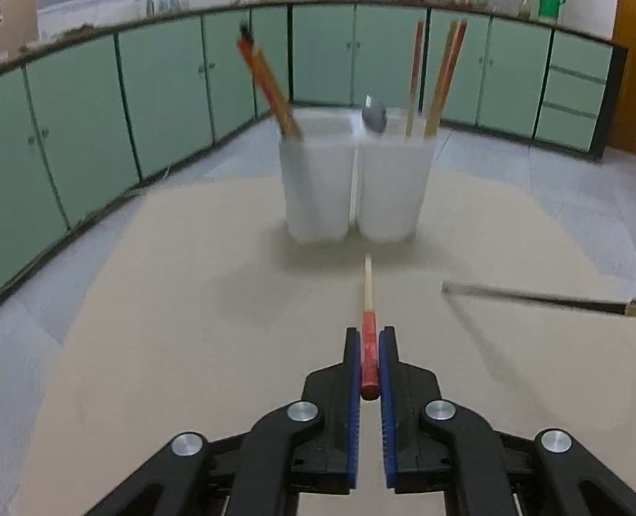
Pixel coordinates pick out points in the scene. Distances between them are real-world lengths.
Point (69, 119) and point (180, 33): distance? 26.3 inches.
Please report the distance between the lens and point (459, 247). 15.3 inches.
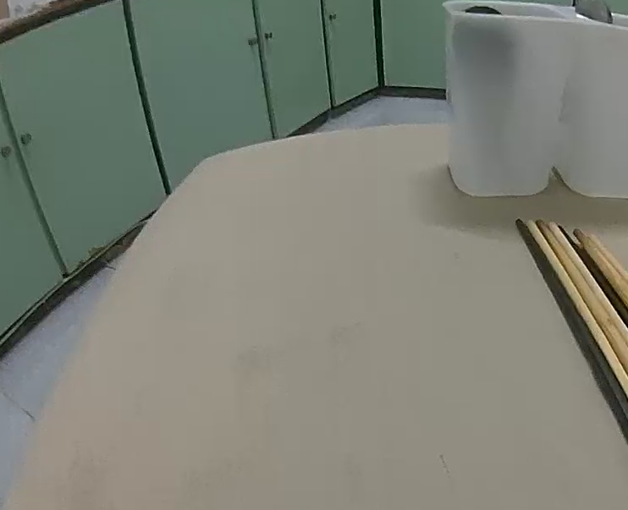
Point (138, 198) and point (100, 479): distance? 57.9 inches.
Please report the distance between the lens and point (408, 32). 92.2 inches.
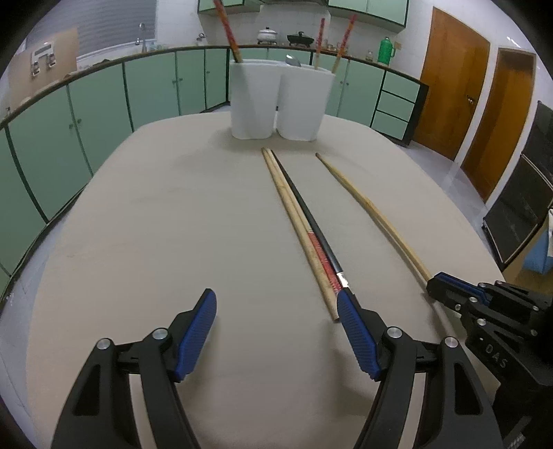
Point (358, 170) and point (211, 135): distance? 9.2 inches.
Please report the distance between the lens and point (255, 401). 3.7 inches.
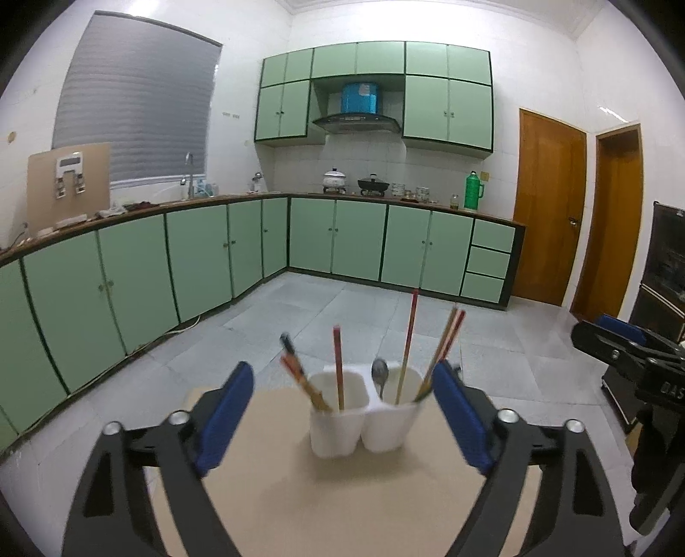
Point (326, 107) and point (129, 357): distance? 113.5 inches.
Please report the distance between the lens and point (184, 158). 65.0 inches.
